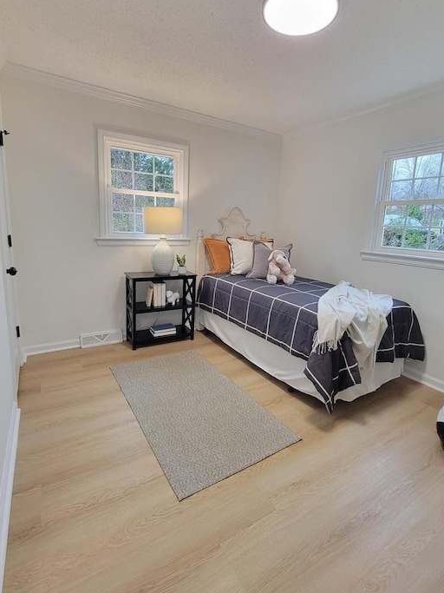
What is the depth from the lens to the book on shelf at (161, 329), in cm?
324.4
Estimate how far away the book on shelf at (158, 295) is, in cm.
312.4
